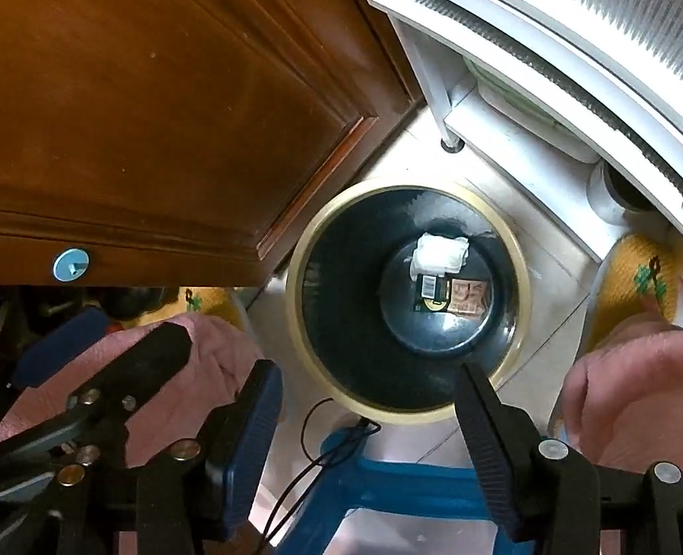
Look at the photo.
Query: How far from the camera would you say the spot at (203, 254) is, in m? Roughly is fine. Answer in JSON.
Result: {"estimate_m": 0.51}
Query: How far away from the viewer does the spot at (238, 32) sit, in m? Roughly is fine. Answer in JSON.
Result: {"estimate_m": 0.28}
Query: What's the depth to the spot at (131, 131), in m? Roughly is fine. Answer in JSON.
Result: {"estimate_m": 0.29}
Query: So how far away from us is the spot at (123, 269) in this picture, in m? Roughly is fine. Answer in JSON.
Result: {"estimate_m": 0.40}
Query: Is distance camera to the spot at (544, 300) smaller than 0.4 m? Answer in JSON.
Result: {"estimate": false}
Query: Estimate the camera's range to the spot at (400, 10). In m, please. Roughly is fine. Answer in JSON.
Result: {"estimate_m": 0.22}
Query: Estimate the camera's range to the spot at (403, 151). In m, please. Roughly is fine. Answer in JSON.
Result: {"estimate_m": 0.64}
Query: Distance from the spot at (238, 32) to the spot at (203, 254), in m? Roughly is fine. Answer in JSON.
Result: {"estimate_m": 0.30}
